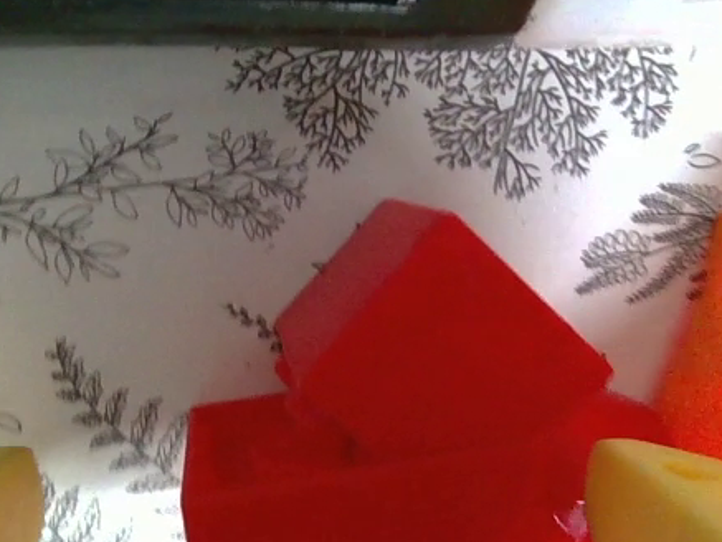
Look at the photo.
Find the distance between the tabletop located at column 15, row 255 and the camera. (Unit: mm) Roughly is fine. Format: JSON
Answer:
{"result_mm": 98}
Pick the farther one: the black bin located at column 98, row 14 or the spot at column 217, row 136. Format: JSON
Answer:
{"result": "spot at column 217, row 136"}
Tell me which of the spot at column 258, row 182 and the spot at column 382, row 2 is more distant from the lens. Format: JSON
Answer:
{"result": "spot at column 258, row 182"}
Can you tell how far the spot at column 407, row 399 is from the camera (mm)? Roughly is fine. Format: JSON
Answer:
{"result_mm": 82}
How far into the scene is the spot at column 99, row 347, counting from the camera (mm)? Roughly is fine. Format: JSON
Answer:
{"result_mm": 103}
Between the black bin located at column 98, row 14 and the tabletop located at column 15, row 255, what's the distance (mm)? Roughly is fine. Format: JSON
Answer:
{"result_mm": 48}
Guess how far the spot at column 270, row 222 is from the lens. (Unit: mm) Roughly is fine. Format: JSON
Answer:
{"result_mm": 106}
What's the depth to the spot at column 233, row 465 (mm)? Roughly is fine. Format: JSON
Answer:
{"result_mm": 86}
